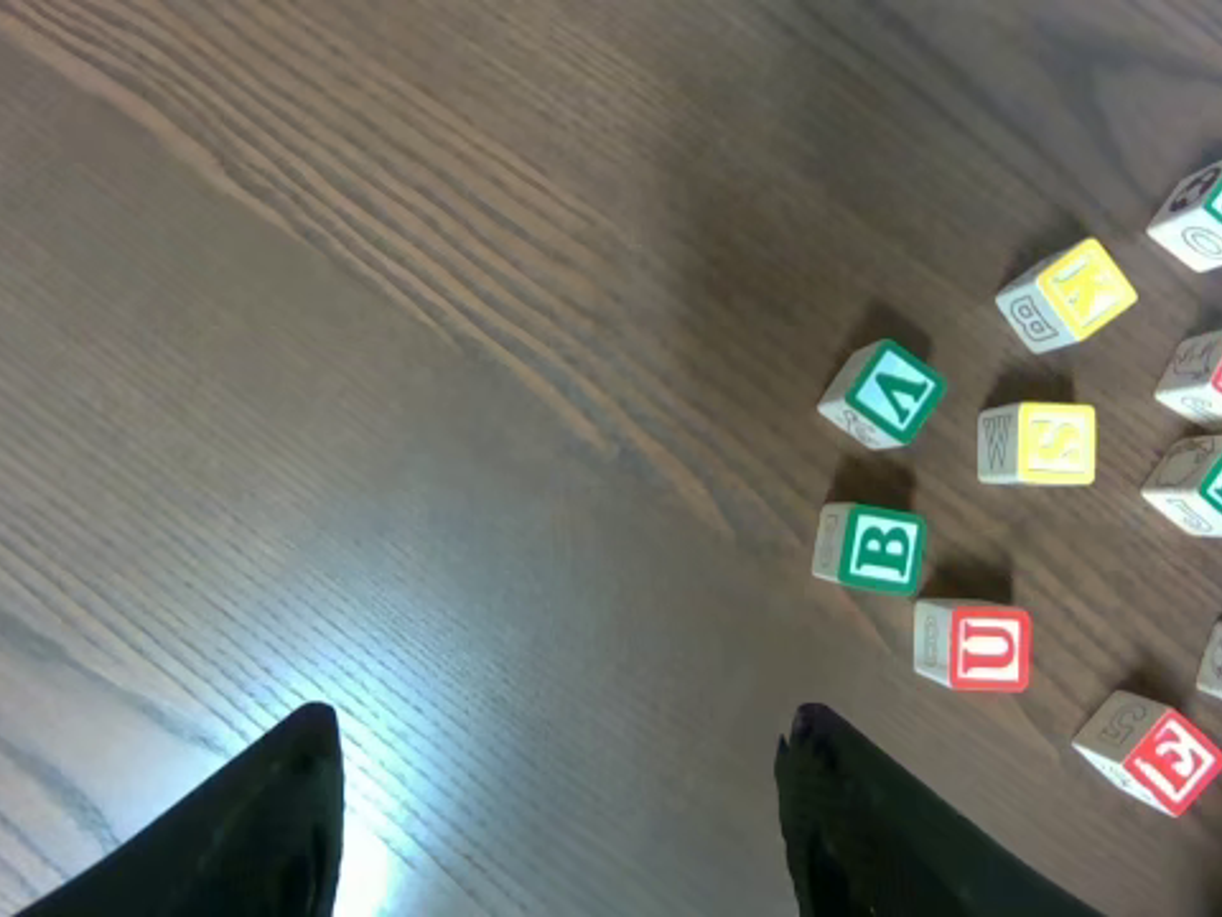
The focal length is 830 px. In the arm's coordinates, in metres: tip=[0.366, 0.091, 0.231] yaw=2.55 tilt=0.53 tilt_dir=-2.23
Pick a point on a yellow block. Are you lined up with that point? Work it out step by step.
Yellow block: pixel (1085, 284)
Going straight down, the gripper lands at: (527, 587)
Gap right in the image ≈ 0.210 m
Gap up in the image ≈ 0.119 m
Image right, in the arm's axes = (cos(yaw), sin(yaw)) = (cos(2.55), sin(2.55)) = (-0.830, 0.558)
Image up, in the arm's axes = (-sin(yaw), cos(yaw)) = (-0.558, -0.830)
Move = gap right · image right + gap up · image up = 0.210 · (-0.830, 0.558) + 0.119 · (-0.558, -0.830) = (-0.241, 0.018) m
Goal = tip + move = (0.366, 0.091) + (-0.241, 0.018) = (0.125, 0.109) m
Length of the move = √((-0.241)² + 0.018²) = 0.242 m
Lined up (within 0.02 m)? 0.242 ≥ 0.02, so no
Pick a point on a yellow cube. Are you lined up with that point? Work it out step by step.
Yellow cube: pixel (1039, 436)
Going straight down, the gripper lands at: (527, 587)
Gap right in the image ≈ 0.191 m
Gap up in the image ≈ 0.061 m
Image right, in the arm's axes = (cos(yaw), sin(yaw)) = (cos(2.55), sin(2.55)) = (-0.830, 0.558)
Image up, in the arm's axes = (-sin(yaw), cos(yaw)) = (-0.558, -0.830)
Move = gap right · image right + gap up · image up = 0.191 · (-0.830, 0.558) + 0.061 · (-0.558, -0.830) = (-0.193, 0.056) m
Goal = tip + move = (0.366, 0.091) + (-0.193, 0.056) = (0.173, 0.147) m
Length of the move = √((-0.193)² + 0.056²) = 0.201 m
Lined up (within 0.02 m)? 0.201 ≥ 0.02, so no
